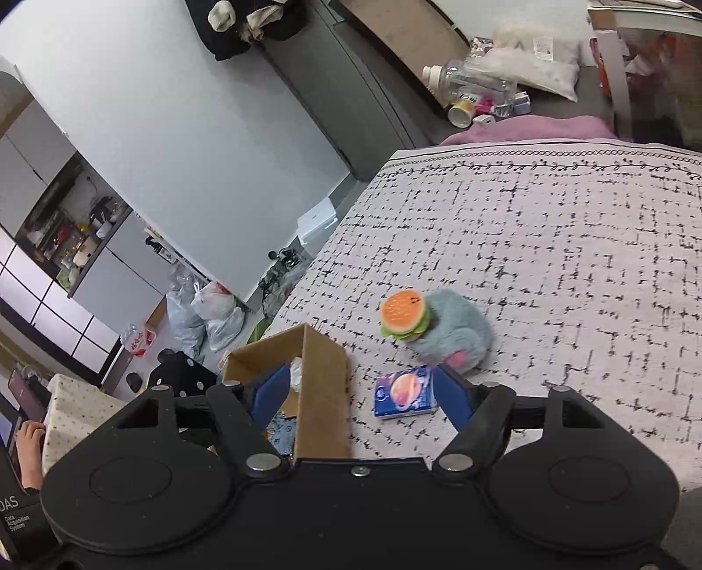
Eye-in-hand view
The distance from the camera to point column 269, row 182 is 147.5 cm.
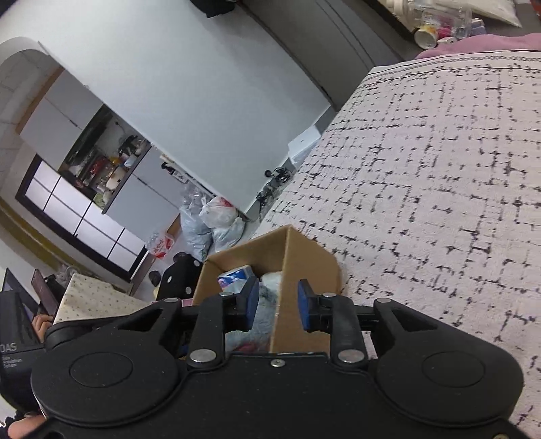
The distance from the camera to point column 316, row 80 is 142.0 cm.
